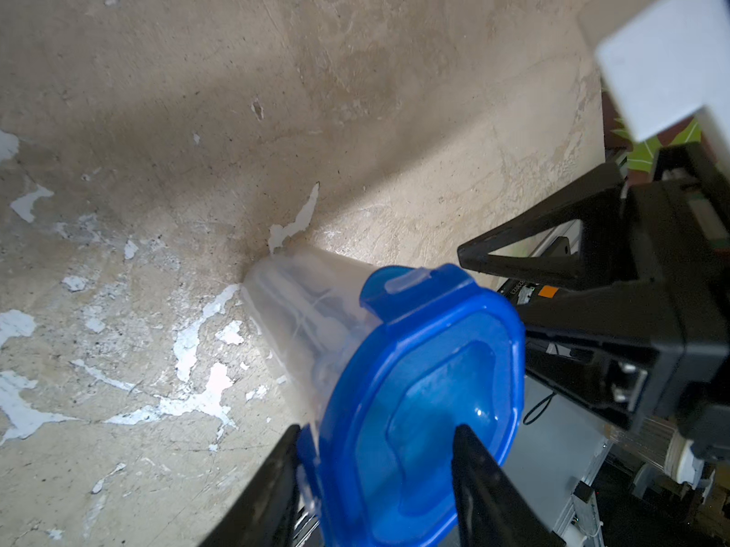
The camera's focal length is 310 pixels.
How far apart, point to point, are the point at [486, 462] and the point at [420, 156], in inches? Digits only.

8.8

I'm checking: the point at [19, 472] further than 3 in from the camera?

yes

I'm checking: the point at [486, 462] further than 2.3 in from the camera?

yes

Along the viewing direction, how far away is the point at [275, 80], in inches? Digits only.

7.3

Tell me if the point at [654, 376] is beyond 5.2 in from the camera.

no

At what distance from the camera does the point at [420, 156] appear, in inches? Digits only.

10.0

